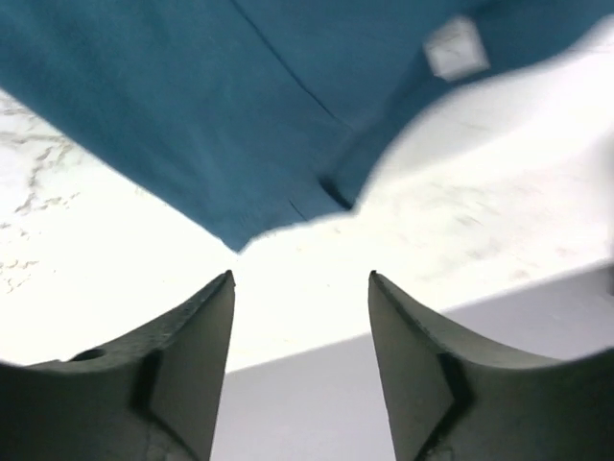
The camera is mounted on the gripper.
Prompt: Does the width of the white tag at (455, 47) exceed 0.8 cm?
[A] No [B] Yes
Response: B

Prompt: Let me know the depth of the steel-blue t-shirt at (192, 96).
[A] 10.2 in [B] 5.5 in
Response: B

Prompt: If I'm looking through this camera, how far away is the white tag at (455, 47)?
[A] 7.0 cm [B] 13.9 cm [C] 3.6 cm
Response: B

